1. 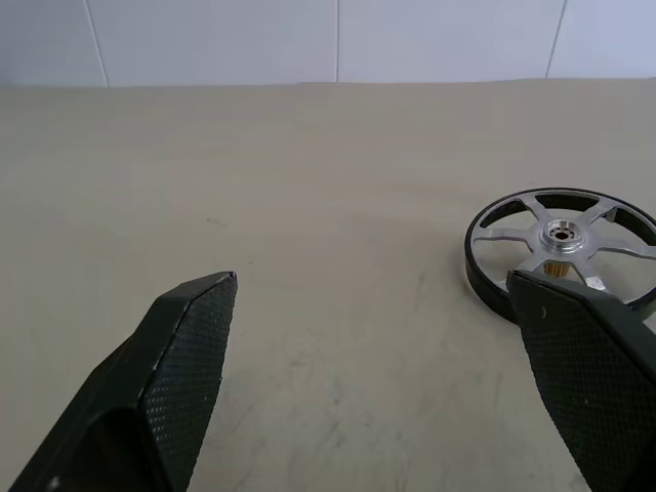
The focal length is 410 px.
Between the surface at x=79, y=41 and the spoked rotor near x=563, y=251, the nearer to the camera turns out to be the spoked rotor near x=563, y=251.
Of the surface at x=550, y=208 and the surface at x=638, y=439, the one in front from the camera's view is the surface at x=638, y=439.
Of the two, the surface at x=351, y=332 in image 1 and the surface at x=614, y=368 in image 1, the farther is the surface at x=351, y=332 in image 1.
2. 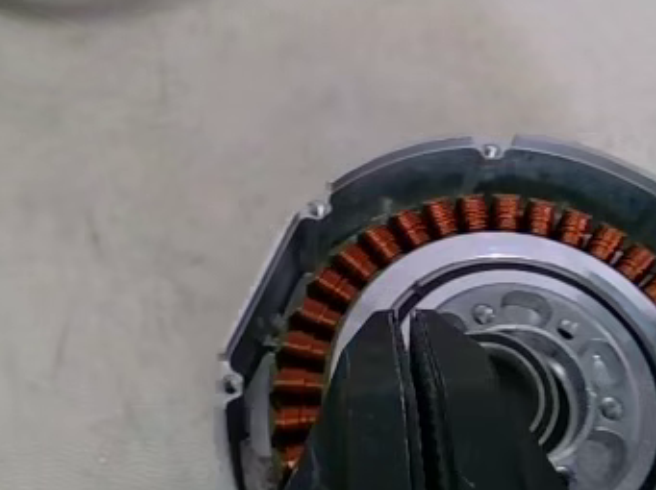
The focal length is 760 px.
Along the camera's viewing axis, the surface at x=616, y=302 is 12.1 centimeters out.
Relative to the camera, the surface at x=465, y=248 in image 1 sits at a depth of 19.6 centimeters.
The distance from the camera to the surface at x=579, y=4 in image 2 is 18.7 centimeters.
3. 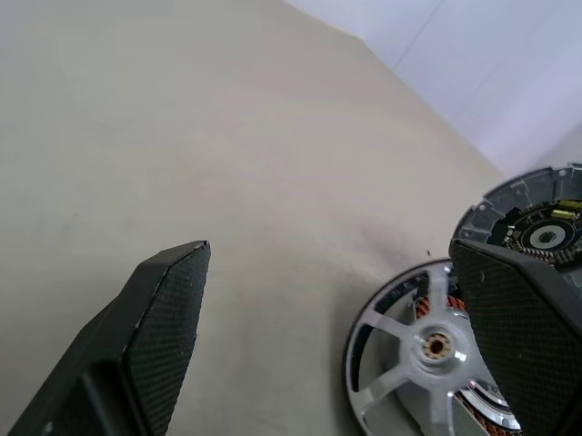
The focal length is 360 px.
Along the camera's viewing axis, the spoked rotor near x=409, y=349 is 14.2 centimeters out.
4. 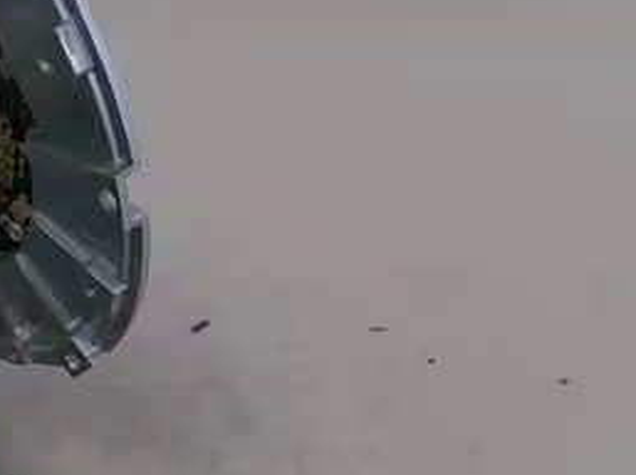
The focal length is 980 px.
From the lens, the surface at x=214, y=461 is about 17.5 centimeters away.
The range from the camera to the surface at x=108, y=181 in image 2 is 15.7 centimeters.
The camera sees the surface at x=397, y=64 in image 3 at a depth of 74.4 centimeters.
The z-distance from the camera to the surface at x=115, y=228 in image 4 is 11.9 centimeters.
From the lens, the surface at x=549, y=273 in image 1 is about 18.5 centimeters away.
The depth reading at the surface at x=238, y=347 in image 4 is 20.0 centimeters.
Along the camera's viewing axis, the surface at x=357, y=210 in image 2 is 12.9 centimeters out.
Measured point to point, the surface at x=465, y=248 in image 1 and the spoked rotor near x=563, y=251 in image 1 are 4.1 centimeters apart.
